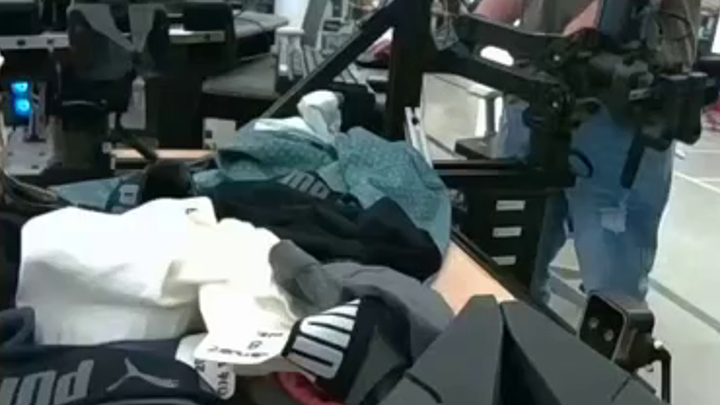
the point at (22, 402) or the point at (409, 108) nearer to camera the point at (22, 402)
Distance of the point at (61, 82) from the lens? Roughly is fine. 0.50 m
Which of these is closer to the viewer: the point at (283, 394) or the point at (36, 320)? the point at (283, 394)
